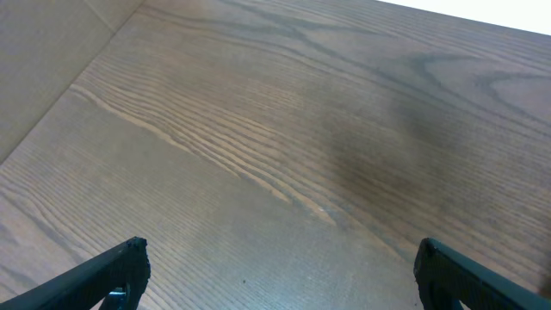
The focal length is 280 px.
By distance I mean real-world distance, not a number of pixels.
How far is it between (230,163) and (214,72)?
0.160 m

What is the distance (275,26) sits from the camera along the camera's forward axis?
1.495ft

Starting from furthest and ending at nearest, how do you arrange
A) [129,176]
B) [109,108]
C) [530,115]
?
1. [109,108]
2. [129,176]
3. [530,115]

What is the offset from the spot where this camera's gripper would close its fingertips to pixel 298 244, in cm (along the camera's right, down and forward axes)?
(2.5, 6.7, 22.3)

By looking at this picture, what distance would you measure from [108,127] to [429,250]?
18.83 inches

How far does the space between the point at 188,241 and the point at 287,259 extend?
4.90 inches

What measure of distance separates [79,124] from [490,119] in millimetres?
590

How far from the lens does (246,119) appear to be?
396 mm

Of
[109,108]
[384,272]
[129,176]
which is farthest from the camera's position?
[109,108]

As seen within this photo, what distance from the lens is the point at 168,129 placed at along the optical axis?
414 mm

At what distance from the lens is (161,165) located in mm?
392

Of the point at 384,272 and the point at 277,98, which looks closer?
the point at 384,272

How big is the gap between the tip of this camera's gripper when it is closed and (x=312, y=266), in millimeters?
232

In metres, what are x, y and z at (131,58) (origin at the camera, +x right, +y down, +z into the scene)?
(-0.257, -0.170, 0.488)

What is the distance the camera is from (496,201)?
0.298m

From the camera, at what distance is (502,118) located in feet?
1.084

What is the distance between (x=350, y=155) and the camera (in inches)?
13.68

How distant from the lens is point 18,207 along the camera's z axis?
0.410 m

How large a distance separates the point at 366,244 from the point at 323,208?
0.198 feet

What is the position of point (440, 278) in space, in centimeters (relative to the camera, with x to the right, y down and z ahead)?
(4.6, 3.4, 7.7)

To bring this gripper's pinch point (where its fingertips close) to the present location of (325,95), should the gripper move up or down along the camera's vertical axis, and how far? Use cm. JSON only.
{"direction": "up", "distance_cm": 11.8}

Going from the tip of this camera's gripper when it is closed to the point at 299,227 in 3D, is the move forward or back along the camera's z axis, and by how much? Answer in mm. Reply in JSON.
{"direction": "forward", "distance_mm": 230}

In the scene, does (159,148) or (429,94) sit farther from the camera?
(159,148)

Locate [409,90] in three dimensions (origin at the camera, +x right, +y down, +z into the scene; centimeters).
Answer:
(17.4, -8.6, 36.7)

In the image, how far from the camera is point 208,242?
1.109 ft

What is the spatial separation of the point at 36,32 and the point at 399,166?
1.858ft

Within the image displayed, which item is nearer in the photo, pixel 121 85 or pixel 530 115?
pixel 530 115
